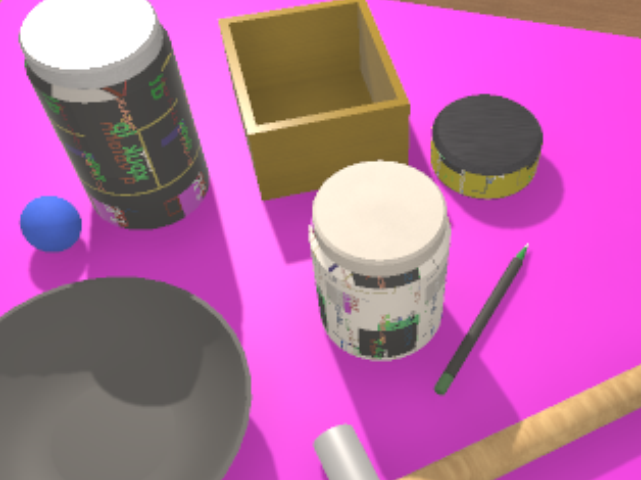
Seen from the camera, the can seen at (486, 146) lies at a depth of twenty-two inches.
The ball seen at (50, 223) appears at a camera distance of twenty-two inches.
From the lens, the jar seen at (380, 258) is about sixteen inches away.
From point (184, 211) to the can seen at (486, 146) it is nine inches.
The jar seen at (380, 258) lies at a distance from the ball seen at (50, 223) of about ten inches.
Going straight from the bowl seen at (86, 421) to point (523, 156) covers fourteen inches.
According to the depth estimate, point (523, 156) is twenty-two inches from the camera.
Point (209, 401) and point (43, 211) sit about seven inches from each other.
